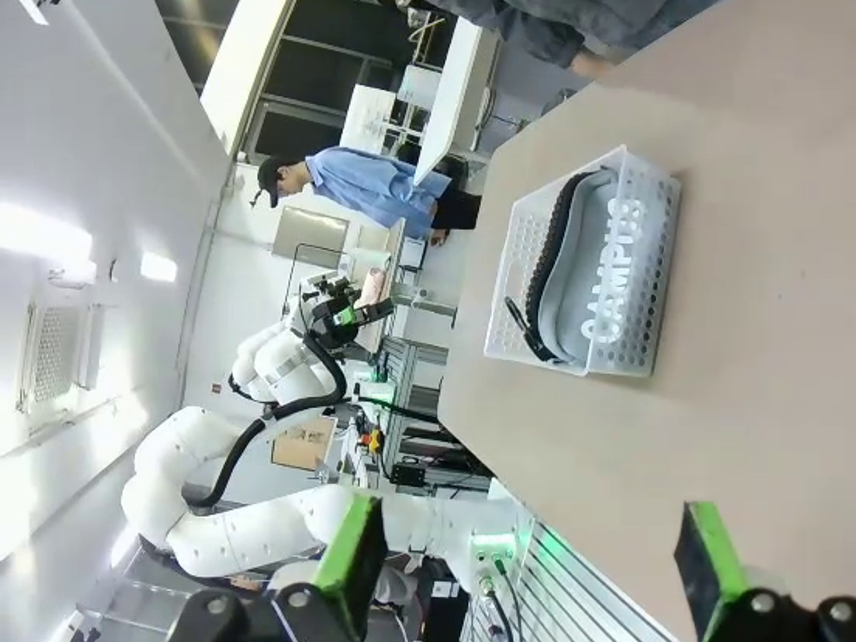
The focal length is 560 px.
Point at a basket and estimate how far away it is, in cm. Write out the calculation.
Location: (658, 272)
Edge pixels: (567, 371), (601, 156)
Size in pixels = √((601 - 567)² + (371 - 156)²) = 218 px
True size ≈ 21.2 cm
Distance = focal length × true size / size in pixels = 560 × 21.2 / 218 = 54.5 cm
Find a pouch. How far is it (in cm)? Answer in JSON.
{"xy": [565, 259], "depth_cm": 52.2}
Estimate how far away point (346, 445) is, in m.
2.972
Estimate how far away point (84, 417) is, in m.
2.824
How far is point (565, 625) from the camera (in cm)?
79.4
